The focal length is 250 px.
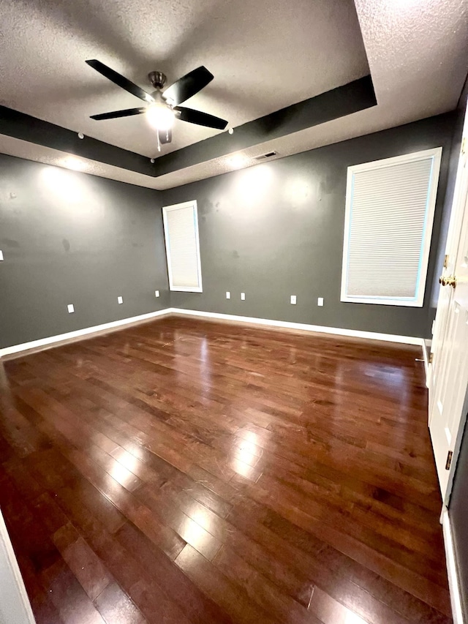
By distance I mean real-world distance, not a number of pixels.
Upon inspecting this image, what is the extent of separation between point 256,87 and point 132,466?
11.1ft

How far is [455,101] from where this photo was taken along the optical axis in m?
2.29

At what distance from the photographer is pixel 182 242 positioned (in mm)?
4992

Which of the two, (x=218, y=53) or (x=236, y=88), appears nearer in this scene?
(x=218, y=53)

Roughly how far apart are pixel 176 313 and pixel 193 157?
2.94 m

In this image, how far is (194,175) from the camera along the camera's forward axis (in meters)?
4.20

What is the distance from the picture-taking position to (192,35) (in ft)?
6.07

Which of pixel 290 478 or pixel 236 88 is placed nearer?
pixel 290 478

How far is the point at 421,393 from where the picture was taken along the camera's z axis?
2.07m

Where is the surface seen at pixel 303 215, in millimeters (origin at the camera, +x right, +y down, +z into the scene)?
(993, -1372, 3559)

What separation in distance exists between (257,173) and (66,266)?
3259 millimetres

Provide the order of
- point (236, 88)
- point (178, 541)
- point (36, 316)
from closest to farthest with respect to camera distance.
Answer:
point (178, 541) → point (236, 88) → point (36, 316)

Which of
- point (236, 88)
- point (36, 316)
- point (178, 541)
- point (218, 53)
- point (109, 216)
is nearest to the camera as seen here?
point (178, 541)

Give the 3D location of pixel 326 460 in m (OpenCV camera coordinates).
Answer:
(0.54, 0.86, 1.46)

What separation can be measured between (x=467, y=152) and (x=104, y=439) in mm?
2728

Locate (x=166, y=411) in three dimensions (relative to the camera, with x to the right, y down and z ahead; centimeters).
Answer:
(-54, 79, 198)

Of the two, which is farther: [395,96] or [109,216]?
[109,216]

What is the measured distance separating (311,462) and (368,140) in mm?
3470

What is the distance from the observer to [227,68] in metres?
2.20

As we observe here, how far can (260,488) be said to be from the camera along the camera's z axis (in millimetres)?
1295

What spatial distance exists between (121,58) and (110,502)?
10.3ft

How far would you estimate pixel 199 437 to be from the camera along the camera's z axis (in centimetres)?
168

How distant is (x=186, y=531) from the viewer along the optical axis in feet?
3.62
